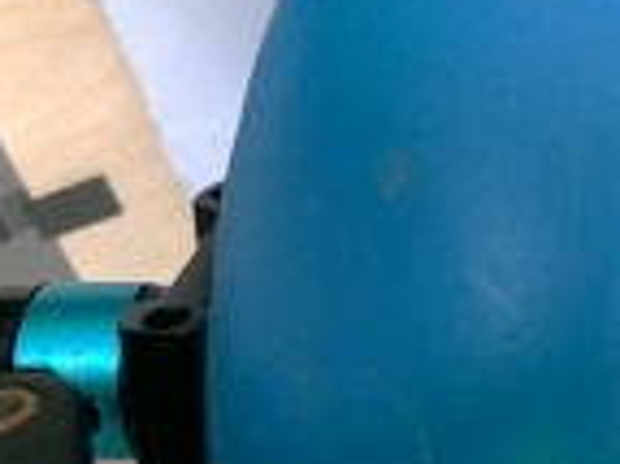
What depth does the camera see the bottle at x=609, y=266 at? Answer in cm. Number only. 6.3
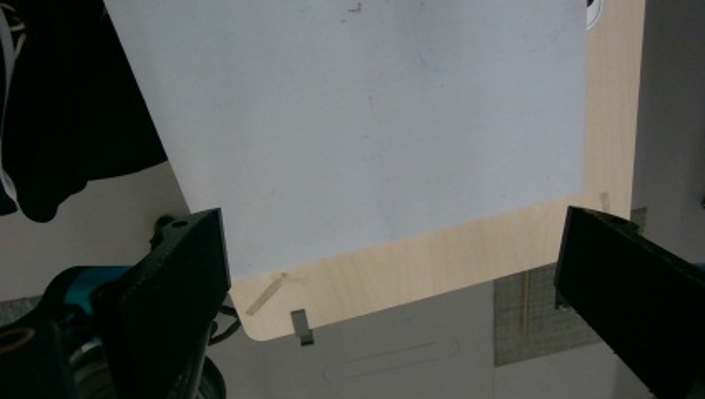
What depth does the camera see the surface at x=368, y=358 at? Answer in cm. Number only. 150.8
